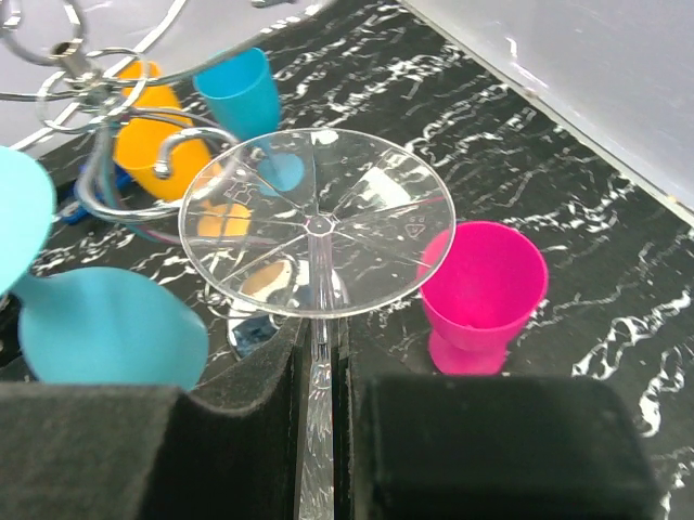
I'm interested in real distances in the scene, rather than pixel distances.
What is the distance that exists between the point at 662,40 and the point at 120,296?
520 mm

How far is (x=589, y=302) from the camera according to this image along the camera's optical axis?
42.5 centimetres

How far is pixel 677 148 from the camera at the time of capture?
17.70 inches

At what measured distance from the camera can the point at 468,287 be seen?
1.166ft

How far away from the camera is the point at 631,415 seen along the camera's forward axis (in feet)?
1.212

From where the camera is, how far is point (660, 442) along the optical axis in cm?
35.8

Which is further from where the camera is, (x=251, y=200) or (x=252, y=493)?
(x=251, y=200)

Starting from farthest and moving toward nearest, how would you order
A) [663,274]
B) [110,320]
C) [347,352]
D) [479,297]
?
[663,274] → [479,297] → [110,320] → [347,352]

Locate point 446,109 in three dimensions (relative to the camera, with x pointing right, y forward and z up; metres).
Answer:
(0.136, 0.588, 0.213)

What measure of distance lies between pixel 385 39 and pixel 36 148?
0.622 metres

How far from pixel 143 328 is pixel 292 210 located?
0.402 feet

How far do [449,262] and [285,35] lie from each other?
0.608 meters

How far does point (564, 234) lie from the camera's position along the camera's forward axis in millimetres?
466

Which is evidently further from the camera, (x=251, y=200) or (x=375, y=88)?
(x=375, y=88)

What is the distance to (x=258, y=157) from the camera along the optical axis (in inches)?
6.07

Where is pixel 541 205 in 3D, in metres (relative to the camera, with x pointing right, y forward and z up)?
(0.223, 0.489, 0.068)

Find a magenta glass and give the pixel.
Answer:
[483, 293]

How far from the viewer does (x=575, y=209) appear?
18.80 inches
